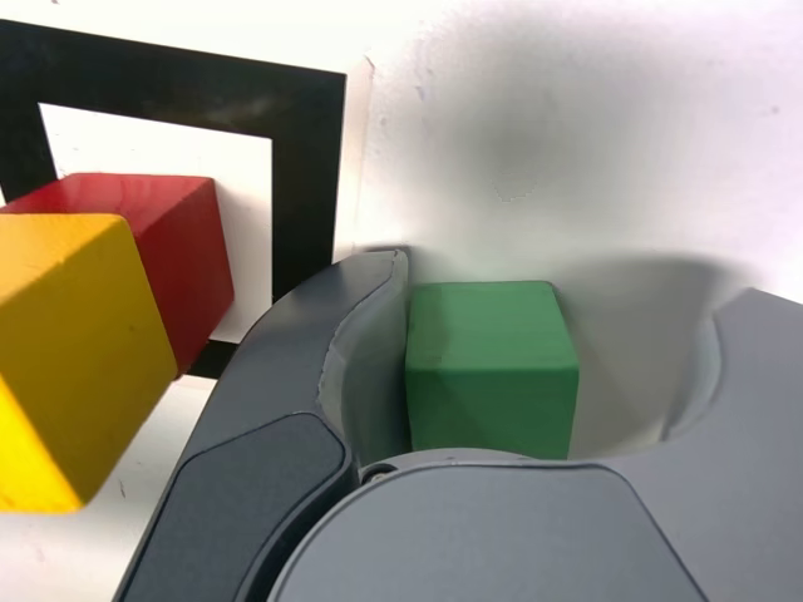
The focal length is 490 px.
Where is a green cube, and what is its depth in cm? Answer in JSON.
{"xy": [492, 373], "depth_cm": 11.3}
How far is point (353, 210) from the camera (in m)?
0.14
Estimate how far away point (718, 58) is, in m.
0.11
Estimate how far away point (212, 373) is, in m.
0.17
